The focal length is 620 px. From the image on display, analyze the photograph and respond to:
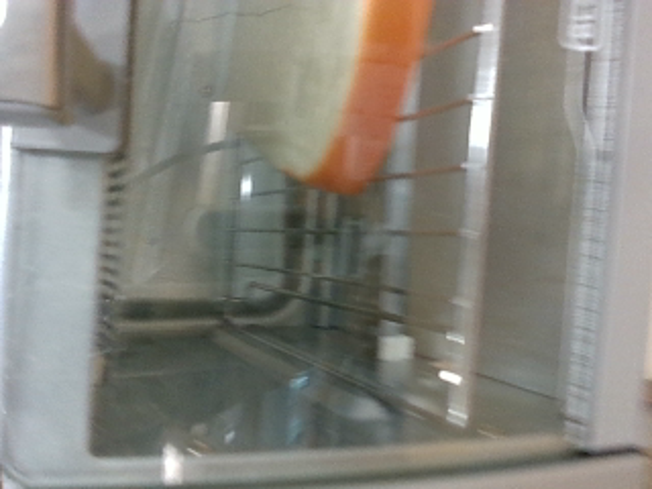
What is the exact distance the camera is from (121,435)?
161 mm

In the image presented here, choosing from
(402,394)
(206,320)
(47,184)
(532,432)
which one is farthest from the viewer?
(206,320)

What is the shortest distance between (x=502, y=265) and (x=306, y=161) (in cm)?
8.9

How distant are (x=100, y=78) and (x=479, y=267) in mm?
165

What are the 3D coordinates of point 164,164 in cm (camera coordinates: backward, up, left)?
(-36.0, 4.6, 9.9)

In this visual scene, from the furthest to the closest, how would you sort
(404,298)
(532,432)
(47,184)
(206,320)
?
(206,320)
(404,298)
(532,432)
(47,184)

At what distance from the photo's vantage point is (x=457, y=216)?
26.3 centimetres

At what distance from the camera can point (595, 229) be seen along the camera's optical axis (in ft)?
0.617

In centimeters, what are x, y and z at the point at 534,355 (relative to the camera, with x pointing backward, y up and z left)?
(-22.6, -4.0, -7.1)

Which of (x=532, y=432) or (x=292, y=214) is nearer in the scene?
(x=532, y=432)

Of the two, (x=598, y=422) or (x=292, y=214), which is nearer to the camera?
(x=598, y=422)

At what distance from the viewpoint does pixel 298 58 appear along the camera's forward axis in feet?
0.714

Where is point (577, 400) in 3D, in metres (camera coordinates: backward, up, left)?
(-0.190, -0.048, -0.073)

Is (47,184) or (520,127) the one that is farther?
(520,127)

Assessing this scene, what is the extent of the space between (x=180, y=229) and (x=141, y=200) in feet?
0.087

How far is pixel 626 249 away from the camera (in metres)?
0.187

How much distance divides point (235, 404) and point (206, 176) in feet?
0.643

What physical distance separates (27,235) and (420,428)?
0.114 metres

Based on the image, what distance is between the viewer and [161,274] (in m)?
0.353

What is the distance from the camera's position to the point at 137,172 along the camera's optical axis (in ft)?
1.163

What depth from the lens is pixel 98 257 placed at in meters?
0.142

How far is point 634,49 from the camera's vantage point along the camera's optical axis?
7.20 inches

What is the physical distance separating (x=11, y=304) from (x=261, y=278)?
235mm
